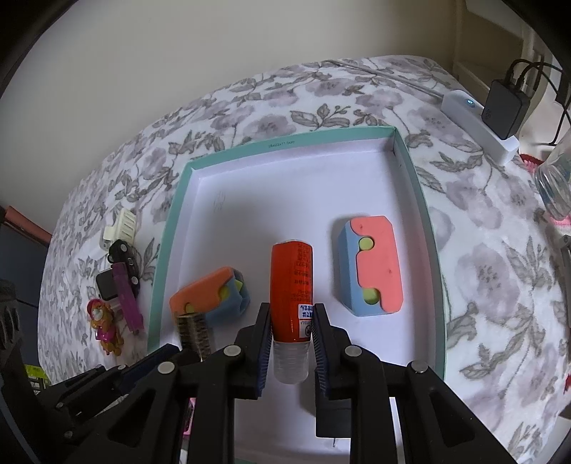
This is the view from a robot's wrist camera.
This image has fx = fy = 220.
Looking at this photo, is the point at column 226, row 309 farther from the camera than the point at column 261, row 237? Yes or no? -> no
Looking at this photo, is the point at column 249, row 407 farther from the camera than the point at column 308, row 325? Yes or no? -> yes
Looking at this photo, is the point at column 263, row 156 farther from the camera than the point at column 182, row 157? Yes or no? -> no
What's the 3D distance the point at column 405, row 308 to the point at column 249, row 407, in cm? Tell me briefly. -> Looks like 14.4 centimetres.
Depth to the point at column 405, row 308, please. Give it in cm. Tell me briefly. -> Approximately 14.1 centimetres.
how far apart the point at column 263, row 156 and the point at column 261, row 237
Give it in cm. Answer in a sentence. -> I'd say 9.0 centimetres.
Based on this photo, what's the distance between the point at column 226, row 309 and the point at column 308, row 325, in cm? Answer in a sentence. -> It comes to 7.7 centimetres.
